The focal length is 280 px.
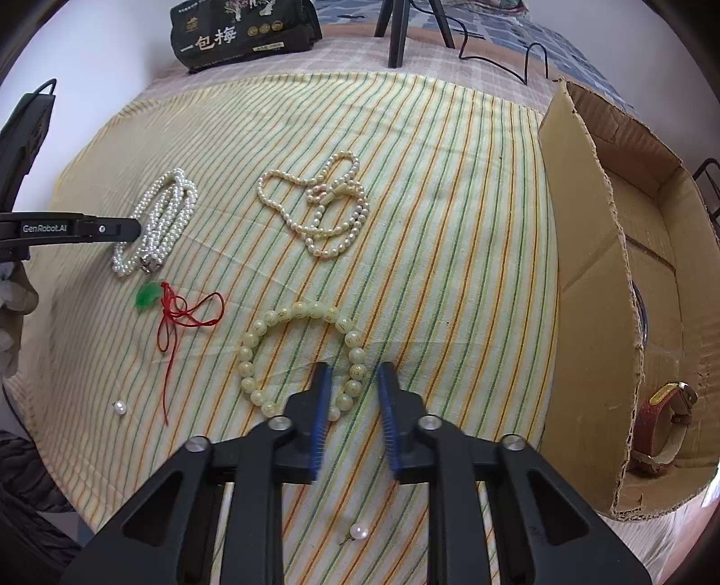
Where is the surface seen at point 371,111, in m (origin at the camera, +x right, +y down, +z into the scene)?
(0.013, -0.144, 0.178)

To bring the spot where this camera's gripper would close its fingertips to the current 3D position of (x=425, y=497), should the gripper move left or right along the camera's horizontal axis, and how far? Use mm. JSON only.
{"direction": "right", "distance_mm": 30}

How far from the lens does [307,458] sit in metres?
0.063

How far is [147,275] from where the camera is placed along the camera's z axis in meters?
0.147

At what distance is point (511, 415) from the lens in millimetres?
104

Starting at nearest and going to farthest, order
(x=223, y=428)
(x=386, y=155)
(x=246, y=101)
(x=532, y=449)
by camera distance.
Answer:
(x=532, y=449) < (x=223, y=428) < (x=386, y=155) < (x=246, y=101)

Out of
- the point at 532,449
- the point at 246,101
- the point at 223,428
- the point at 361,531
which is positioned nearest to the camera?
the point at 532,449

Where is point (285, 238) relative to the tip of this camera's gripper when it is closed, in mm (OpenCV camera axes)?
(-38, -69, 13)

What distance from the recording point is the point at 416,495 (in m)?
0.097

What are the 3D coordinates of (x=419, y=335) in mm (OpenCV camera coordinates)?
(29, 16, 120)

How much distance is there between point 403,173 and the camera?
15.3 cm

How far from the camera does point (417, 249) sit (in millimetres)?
134

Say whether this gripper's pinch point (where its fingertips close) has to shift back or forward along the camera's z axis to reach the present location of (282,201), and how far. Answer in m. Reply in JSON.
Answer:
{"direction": "forward", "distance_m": 0.022}

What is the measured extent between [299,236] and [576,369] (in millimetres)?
149

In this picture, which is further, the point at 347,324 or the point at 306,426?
the point at 347,324

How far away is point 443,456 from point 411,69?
1.062 ft

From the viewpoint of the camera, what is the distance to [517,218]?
0.136 meters

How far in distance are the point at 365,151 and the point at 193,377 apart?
16.8cm

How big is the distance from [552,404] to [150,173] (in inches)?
13.10

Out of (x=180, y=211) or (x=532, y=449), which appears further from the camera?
(x=180, y=211)

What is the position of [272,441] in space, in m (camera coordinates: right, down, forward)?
(-0.022, 0.038, 0.065)

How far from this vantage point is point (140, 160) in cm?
19.4

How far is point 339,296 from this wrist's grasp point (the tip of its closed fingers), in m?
0.038

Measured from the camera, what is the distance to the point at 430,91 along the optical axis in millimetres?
185

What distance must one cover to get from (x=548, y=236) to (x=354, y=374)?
0.441 ft

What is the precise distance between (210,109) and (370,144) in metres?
0.193

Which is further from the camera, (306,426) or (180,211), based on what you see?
(180,211)
